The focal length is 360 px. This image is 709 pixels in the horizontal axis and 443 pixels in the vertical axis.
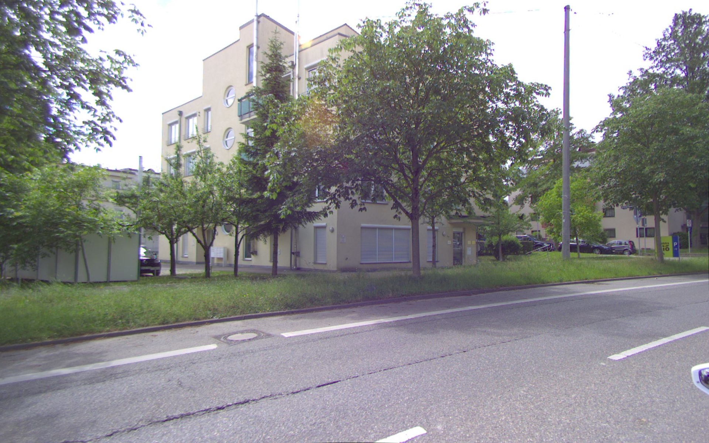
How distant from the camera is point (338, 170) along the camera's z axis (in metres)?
11.1

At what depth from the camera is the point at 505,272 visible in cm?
1239

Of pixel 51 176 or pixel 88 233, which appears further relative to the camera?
pixel 88 233

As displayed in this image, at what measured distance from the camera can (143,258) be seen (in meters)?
17.0

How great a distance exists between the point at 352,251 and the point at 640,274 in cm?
1259

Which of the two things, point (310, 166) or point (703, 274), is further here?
point (703, 274)

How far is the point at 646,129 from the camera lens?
1653cm

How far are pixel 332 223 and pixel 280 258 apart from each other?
4.43m

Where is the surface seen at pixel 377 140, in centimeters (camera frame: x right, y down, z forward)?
(52, -201, 907)

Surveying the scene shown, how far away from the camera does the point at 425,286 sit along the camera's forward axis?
9.87 m

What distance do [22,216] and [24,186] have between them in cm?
227

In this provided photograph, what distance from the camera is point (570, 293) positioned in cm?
933

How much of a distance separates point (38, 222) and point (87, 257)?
8.53 ft

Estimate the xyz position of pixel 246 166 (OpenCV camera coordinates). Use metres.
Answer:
(-4.23, -2.10, 13.84)

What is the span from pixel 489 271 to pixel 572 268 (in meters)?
3.52

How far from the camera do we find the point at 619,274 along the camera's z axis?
1384 centimetres

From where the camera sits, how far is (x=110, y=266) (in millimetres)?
13948

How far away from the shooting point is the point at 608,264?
48.3ft

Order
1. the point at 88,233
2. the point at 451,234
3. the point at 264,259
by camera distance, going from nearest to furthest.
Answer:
1. the point at 88,233
2. the point at 264,259
3. the point at 451,234

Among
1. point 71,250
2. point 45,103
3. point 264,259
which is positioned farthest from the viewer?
point 264,259

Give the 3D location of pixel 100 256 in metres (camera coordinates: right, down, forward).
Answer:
(-9.73, 1.19, 13.81)

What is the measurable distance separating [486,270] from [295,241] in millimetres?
11201
